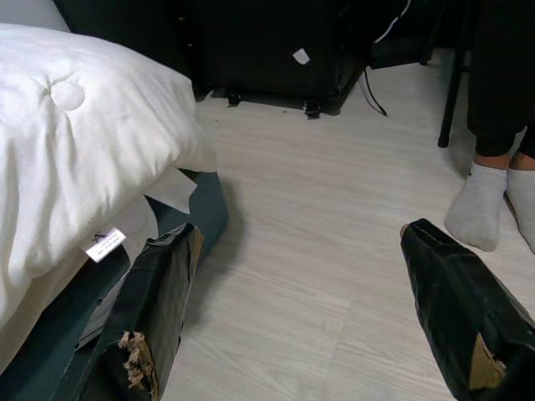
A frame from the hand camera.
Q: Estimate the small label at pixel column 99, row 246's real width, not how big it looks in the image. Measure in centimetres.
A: 2.3 centimetres.
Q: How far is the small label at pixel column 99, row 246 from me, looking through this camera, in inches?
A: 13.8 inches.
